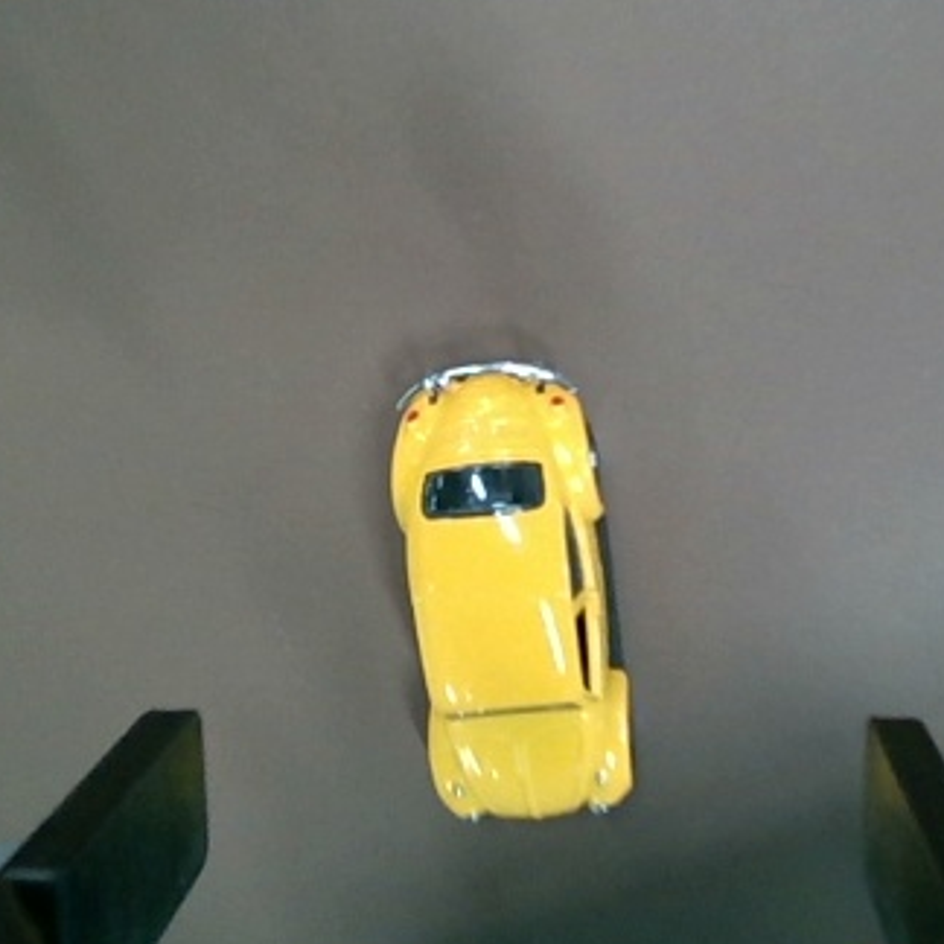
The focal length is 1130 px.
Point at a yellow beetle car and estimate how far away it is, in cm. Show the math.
Pixel: (499, 505)
Endpoints: (477, 364), (542, 817)
Span in pixels = sqrt((542 - 477)**2 + (817 - 364)**2) = 458 px
Physical span ~ 10.5 cm
Depth = focal length * physical span / span in pixels = 1130 * 10.5 / 458 = 25.9 cm
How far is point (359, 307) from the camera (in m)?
0.263
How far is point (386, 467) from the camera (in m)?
0.268
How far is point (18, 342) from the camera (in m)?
0.265
